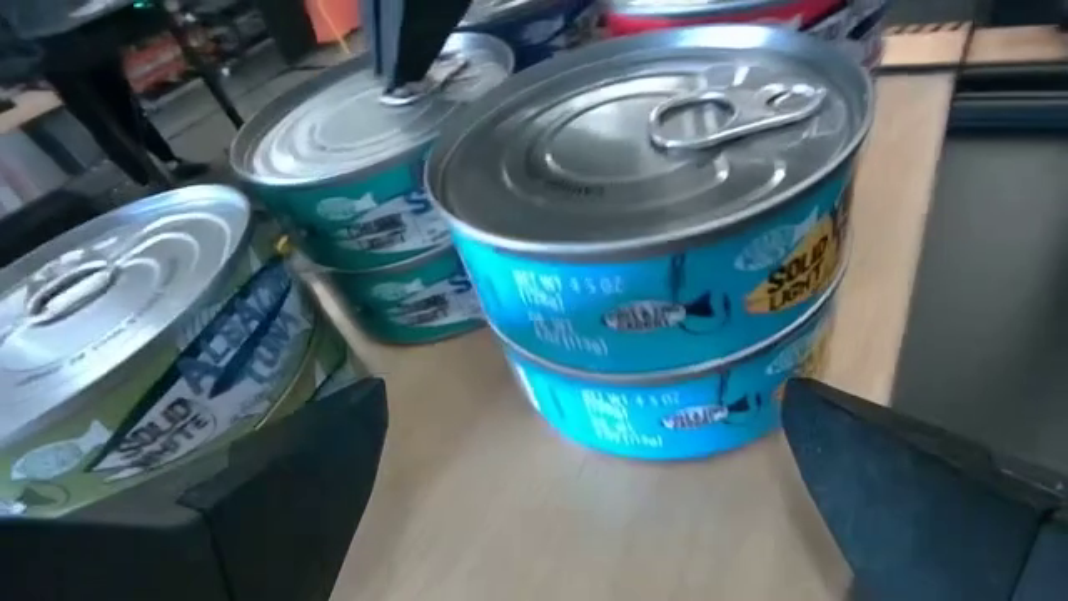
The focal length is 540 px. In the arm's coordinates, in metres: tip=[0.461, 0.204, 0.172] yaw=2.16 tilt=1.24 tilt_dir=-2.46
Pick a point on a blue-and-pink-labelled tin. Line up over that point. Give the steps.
Blue-and-pink-labelled tin: at (685, 414)
Going straight down, the gripper lands at: (588, 399)
Gap right in the image ≈ 0.018 m
Gap up in the image ≈ -0.004 m
Image right, in the arm's axes = (cos(yaw), sin(yaw)) = (cos(2.16), sin(2.16)) = (-0.556, 0.831)
Image up, in the arm's axes = (-sin(yaw), cos(yaw)) = (-0.831, -0.556)
Move = gap right * image right + gap up * image up = 0.018 * (-0.556, 0.831) + (-0.004) * (-0.831, -0.556) = (-0.007, 0.017) m
Target = tip + move = (0.461, 0.204) + (-0.007, 0.017) = (0.454, 0.221) m
Length of the move = sqrt((-0.007)^2 + 0.017^2) = 0.018 m
Lined up already (within 0.02 m)? 0.018 < 0.02, so yes
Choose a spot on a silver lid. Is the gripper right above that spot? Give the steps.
Silver lid: at (658, 134)
Going straight down, the gripper lands at: (588, 399)
Gap right in the image ≈ 0.023 m
Gap up in the image ≈ 0.025 m
Image right, in the arm's axes = (cos(yaw), sin(yaw)) = (cos(2.16), sin(2.16)) = (-0.556, 0.831)
Image up, in the arm's axes = (-sin(yaw), cos(yaw)) = (-0.831, -0.556)
Move = gap right * image right + gap up * image up = 0.023 * (-0.556, 0.831) + 0.025 * (-0.831, -0.556) = (-0.034, 0.005) m
Target = tip + move = (0.461, 0.204) + (-0.034, 0.005) = (0.427, 0.209) m
Length of the move = sqrt((-0.034)^2 + 0.005^2) = 0.034 m
Lined up (within 0.02 m)? 0.034 >= 0.02, so no
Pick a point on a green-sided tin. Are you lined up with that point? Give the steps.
Green-sided tin: at (413, 301)
Going straight down, the gripper lands at: (588, 399)
Gap right in the image ≈ -0.049 m
Gap up in the image ≈ 0.049 m
Image right, in the arm's axes = (cos(yaw), sin(yaw)) = (cos(2.16), sin(2.16)) = (-0.556, 0.831)
Image up, in the arm's axes = (-sin(yaw), cos(yaw)) = (-0.831, -0.556)
Move = gap right * image right + gap up * image up = -0.049 * (-0.556, 0.831) + 0.049 * (-0.831, -0.556) = (-0.013, -0.068) m
Target = tip + move = (0.461, 0.204) + (-0.013, -0.068) = (0.448, 0.136) m
Length of the move = sqrt((-0.013)^2 + (-0.068)^2) = 0.069 m
Lined up (within 0.02 m)? 0.069 >= 0.02, so no
